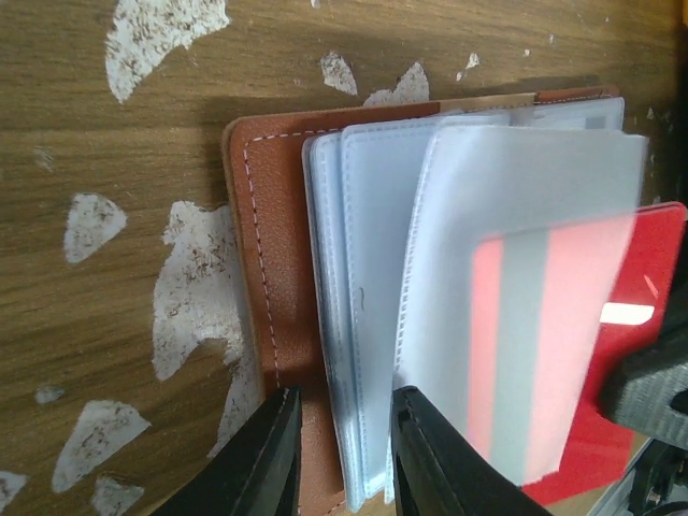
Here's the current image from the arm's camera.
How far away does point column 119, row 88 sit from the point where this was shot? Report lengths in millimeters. about 66 millimeters
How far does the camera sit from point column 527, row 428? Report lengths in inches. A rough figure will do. about 4 inches
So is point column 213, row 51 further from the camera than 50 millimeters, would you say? yes
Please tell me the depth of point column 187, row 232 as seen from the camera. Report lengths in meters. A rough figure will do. about 0.08 meters
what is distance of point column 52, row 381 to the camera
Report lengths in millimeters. about 68 millimeters
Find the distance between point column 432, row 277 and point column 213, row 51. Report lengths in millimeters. about 62 millimeters
